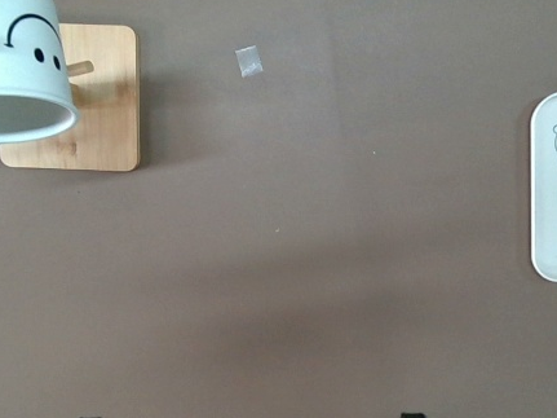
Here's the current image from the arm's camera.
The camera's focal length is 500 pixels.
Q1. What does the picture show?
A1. A brown surface with a white cup hanging on a wooden holder at the upper left, a small pale scrap near the top, and part of a white rounded object at the right edge.

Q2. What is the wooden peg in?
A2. The wooden peg is in the white cup.

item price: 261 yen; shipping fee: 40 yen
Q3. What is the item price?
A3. The item price is 261 yen.

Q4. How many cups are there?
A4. One cup.

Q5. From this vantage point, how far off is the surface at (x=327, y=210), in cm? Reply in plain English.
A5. Its depth is about 58.8 centimeters.

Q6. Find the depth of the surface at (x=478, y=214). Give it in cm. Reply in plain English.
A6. 58.1 centimeters.

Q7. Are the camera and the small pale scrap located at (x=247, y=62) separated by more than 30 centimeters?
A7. Yes

